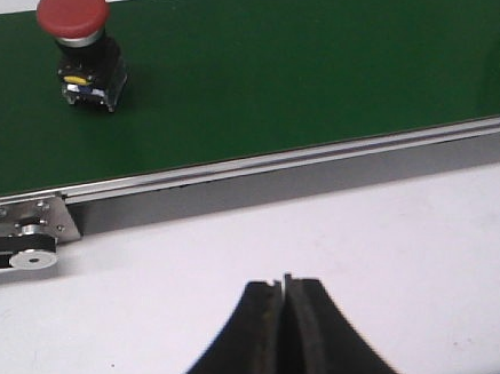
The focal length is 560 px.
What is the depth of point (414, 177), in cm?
44.1
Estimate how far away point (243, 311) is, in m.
0.10
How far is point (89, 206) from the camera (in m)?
0.41
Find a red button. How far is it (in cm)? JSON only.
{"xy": [74, 10], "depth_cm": 30.6}
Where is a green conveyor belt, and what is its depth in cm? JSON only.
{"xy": [252, 71], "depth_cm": 39.2}
